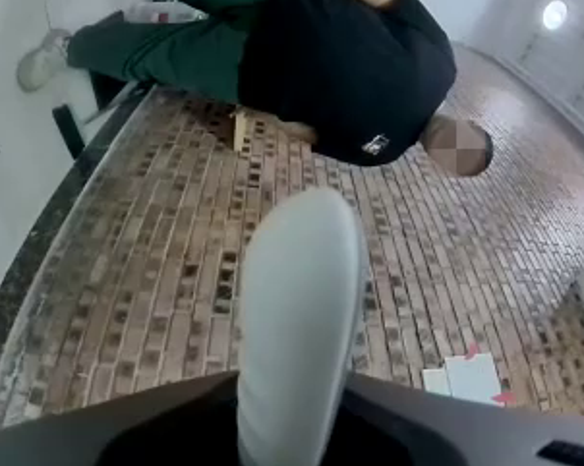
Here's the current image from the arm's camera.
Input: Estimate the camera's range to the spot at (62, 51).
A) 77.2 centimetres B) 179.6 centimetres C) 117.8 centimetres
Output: A
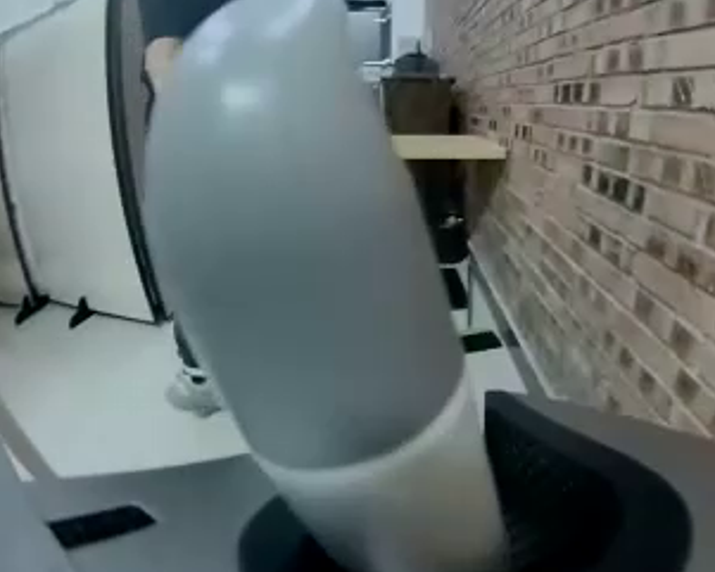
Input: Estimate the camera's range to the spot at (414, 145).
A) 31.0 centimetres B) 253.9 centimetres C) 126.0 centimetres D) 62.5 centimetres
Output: C
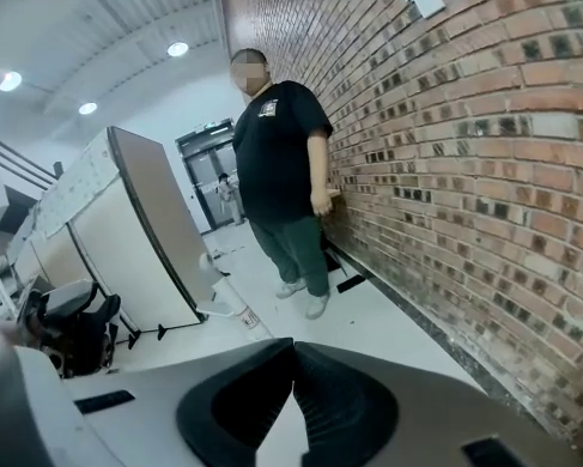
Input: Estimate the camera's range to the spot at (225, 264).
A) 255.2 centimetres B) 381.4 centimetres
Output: A
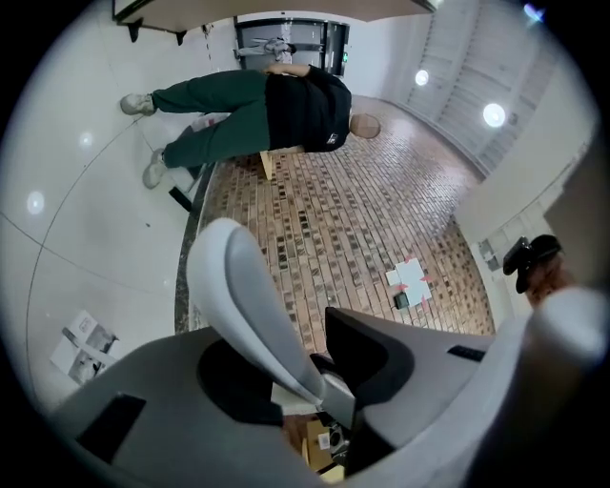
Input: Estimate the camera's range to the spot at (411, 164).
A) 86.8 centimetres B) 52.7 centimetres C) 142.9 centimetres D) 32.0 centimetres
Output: C
